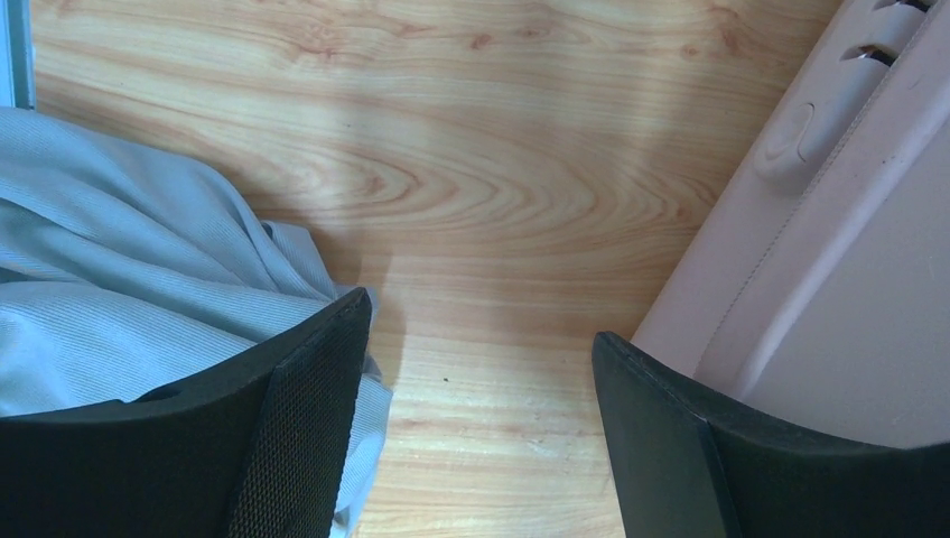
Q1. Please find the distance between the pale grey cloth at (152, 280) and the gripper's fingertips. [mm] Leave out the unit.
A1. 111

